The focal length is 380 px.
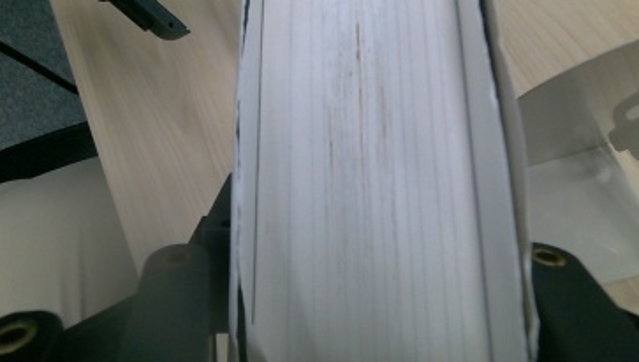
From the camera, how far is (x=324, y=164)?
0.068 meters

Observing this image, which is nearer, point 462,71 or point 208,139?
point 462,71

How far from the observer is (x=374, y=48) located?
69 millimetres

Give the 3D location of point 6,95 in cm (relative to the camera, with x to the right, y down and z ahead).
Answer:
(-91.5, -24.9, 106.0)

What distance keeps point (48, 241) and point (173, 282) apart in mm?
384

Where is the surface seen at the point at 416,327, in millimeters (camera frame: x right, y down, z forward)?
(16, 24, 65)

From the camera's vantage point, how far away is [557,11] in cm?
30.1

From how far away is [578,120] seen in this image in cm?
18.8

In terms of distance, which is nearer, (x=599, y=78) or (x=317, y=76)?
(x=317, y=76)

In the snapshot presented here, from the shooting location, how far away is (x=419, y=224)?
0.066m

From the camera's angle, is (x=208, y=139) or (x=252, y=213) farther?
(x=208, y=139)

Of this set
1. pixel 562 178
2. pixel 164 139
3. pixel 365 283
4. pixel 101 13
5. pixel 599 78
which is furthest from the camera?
pixel 101 13

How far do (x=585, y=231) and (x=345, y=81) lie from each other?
26.2 cm

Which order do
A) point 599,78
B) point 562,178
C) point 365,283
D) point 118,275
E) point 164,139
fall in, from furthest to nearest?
point 118,275 → point 164,139 → point 562,178 → point 599,78 → point 365,283

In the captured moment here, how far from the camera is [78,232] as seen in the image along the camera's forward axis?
14.64 inches

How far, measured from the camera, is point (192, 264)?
0.072 meters

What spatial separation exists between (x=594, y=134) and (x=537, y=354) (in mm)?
231

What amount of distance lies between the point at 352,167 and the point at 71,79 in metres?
1.255

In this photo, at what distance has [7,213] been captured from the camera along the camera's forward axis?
367 mm

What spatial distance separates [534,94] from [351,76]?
0.090 m

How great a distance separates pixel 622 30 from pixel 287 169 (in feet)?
1.134

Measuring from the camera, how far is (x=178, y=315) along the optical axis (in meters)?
0.060

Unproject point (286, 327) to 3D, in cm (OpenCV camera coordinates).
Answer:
(-0.6, 2.5, 6.6)
